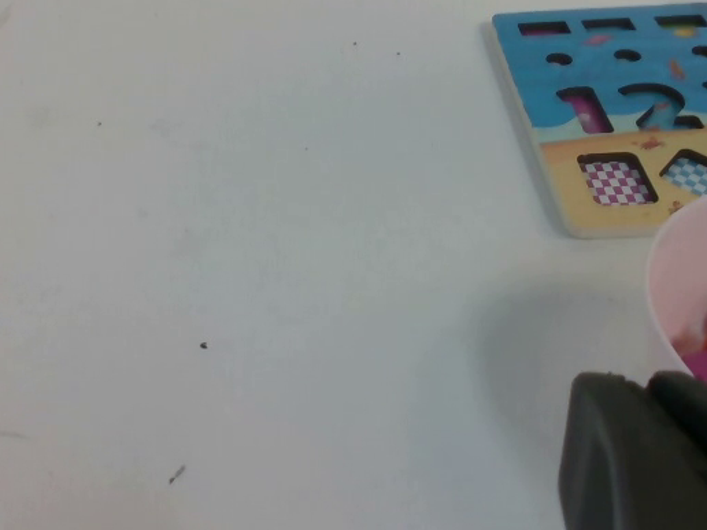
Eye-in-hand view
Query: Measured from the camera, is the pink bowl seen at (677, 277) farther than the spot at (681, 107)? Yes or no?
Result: no
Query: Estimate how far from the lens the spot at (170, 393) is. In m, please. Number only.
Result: 0.305
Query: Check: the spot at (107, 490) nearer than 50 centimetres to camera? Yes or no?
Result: yes
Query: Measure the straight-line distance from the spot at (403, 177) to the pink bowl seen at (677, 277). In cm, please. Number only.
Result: 14.3
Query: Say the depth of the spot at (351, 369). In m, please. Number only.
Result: 0.313
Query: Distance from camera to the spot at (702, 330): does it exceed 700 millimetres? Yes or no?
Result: no
